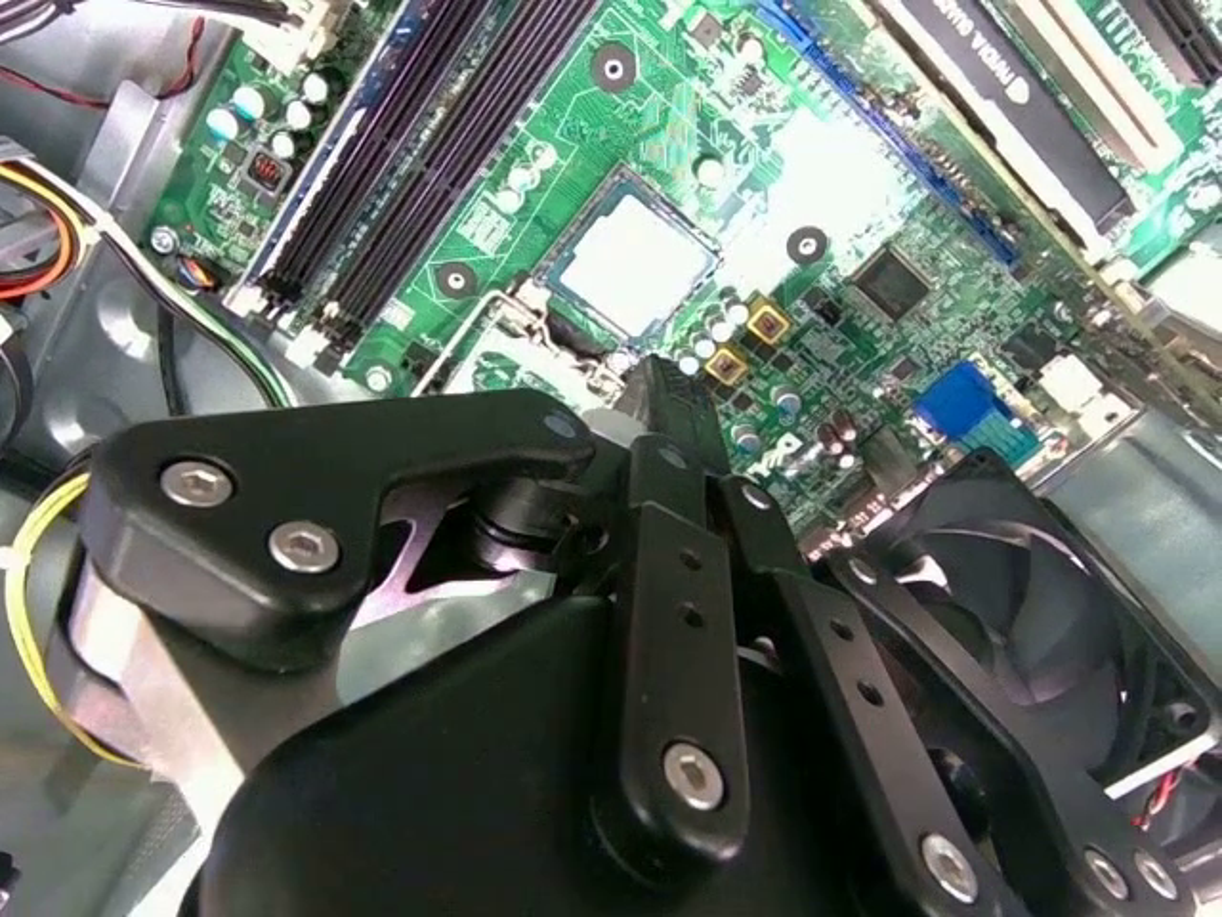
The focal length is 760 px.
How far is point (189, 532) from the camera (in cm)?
6.7
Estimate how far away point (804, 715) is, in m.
0.085
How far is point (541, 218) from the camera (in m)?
0.220
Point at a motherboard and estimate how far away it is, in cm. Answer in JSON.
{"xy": [892, 220], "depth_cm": 22.2}
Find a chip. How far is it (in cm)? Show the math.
Pixel: (888, 281)
Opposite edges: (873, 302), (909, 266)
Apparent size = sqrt((909 - 873)^2 + (302 - 266)^2) = 51 px
Actual size ≈ 1.5 cm
Depth = focal length * actual size / apparent size = 760 * 1.5 / 51 = 22.4 cm
